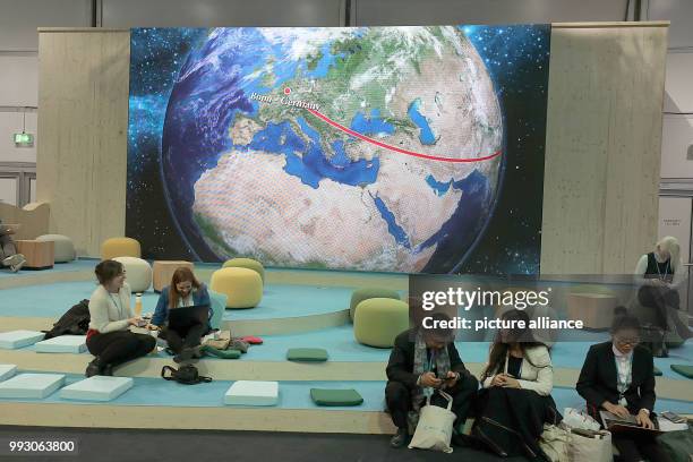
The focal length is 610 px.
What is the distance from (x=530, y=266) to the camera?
34.4 feet

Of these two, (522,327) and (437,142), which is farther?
(437,142)

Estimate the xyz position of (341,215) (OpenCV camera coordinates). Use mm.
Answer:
(-90, -271, 10750)

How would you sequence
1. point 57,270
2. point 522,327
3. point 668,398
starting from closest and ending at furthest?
1. point 522,327
2. point 668,398
3. point 57,270

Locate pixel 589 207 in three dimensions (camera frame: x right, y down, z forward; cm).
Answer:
(419, -40, 1045)

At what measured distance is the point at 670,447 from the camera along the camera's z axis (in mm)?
3965

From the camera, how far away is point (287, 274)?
35.3ft

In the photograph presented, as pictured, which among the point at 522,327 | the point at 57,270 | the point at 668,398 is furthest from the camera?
the point at 57,270

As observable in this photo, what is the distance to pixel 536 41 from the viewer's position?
10.3 meters

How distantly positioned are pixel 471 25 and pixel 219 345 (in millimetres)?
7484

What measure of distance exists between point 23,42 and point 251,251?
680 centimetres

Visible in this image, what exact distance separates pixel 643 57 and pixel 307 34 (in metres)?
5.75

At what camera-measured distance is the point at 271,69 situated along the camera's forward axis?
1088cm

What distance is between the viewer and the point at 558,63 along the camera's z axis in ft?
34.1

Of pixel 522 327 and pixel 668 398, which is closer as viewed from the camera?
pixel 522 327

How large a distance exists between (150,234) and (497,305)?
873 centimetres

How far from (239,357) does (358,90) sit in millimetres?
6211

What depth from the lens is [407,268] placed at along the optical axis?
10.7 metres

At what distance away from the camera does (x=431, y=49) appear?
10.5 metres

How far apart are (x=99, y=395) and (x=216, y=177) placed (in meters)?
6.68

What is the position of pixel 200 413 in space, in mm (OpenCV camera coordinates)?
(-1134, 1425, 4727)

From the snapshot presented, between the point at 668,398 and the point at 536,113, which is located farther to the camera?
the point at 536,113

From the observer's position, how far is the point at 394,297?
303 inches
